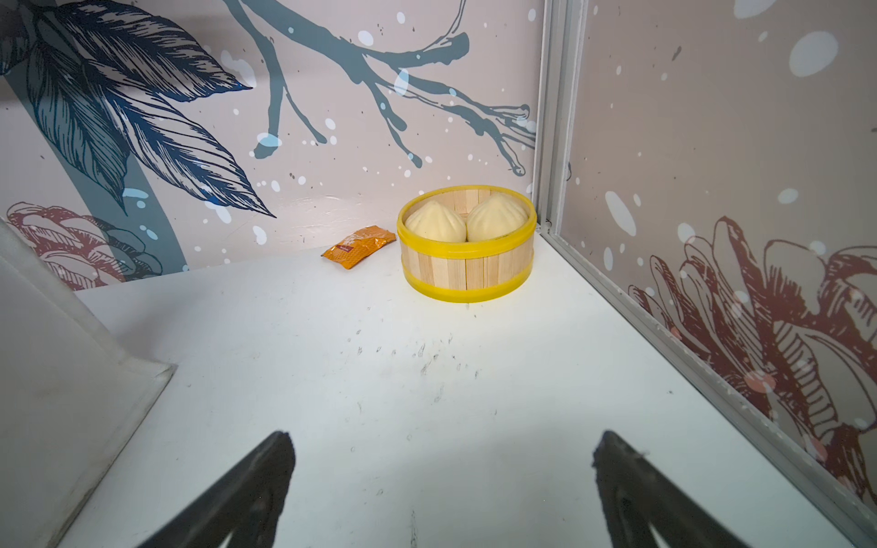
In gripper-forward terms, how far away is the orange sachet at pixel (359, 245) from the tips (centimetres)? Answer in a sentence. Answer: In the pointing direction, the distance still to close between the jaws and the orange sachet at pixel (359, 245) is 33.9 centimetres.
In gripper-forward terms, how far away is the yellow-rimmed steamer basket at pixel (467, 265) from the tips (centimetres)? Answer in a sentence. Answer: In the pointing direction, the distance still to close between the jaws and the yellow-rimmed steamer basket at pixel (467, 265) is 22.1 centimetres.
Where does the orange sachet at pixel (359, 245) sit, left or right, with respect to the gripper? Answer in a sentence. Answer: To grasp the orange sachet at pixel (359, 245), the jaws have to slide left.
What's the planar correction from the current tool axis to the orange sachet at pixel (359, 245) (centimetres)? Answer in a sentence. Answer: Move the gripper 11.6 centimetres to the left and 7.5 centimetres down.
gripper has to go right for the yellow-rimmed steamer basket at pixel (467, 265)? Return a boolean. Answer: true
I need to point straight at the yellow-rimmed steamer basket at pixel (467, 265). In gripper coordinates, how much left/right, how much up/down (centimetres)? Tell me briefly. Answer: Shift 2.7 centimetres to the right and 4.7 centimetres down.
